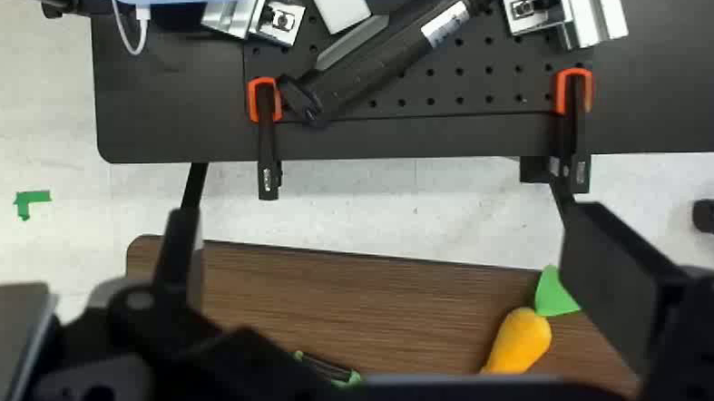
Input: Give the depth of the carrot relative to the camera. Roughly is fine. If it isn't there, say "null".
Output: 65 centimeters
Input: What is the depth value of the spot at pixel (627, 196)? Roughly is fine.
Output: 147 centimeters
Input: How far away from the viewer does the spot at pixel (148, 89) sit? Roughly is fine.
Output: 60 centimeters
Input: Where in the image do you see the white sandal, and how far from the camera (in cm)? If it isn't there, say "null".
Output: null
